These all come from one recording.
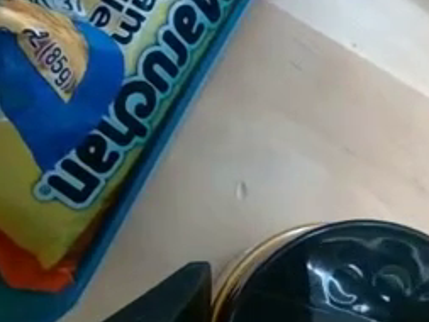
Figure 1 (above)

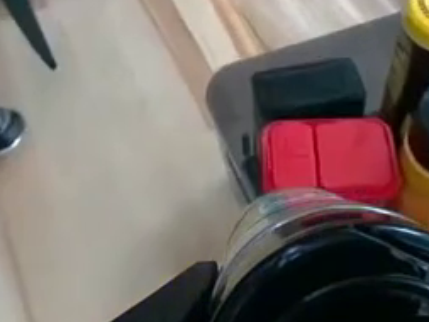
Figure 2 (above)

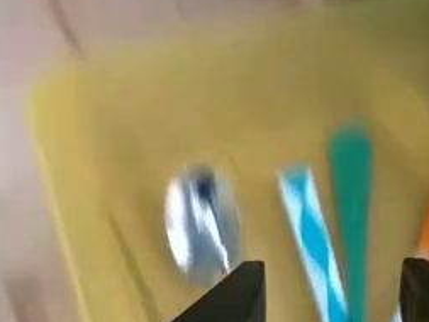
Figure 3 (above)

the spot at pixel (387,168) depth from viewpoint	0.246 m
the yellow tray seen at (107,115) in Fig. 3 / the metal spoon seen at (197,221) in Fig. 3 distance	0.052 m
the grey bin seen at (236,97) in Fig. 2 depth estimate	0.306 m
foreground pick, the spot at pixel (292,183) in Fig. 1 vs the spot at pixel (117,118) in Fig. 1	The spot at pixel (117,118) in Fig. 1
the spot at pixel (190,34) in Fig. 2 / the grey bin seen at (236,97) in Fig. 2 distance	0.151 m
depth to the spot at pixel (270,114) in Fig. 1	0.198 m
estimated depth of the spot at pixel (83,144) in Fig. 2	0.388 m
